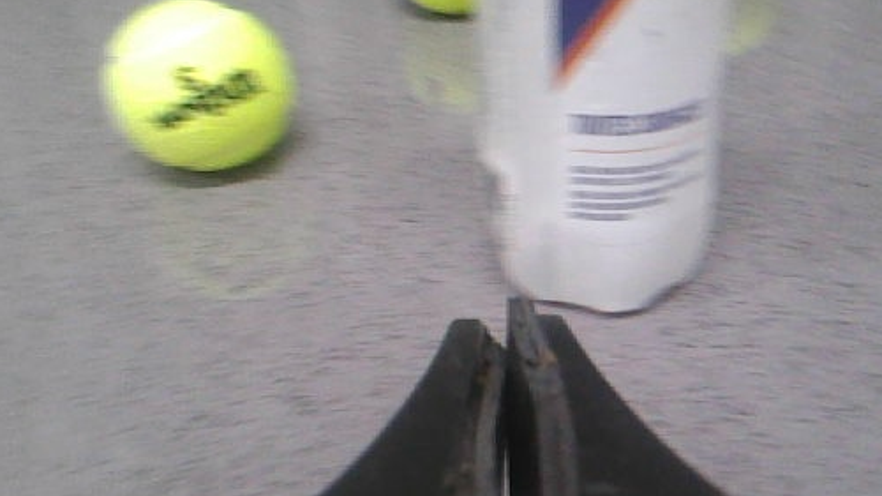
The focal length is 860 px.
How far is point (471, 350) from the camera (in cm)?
10.9
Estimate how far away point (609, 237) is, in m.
0.26
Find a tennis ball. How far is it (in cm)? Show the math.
Location: (196, 83)
Opposite edges: (184, 166), (211, 2)
Size in the image = sqrt((211 - 184)**2 + (166 - 2)**2) = 166 px
Real size ~ 6.4 cm
Distance from the camera = focal length * real size / size in the image = 860 * 6.4 / 166 = 33.2 cm
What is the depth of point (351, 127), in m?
0.39
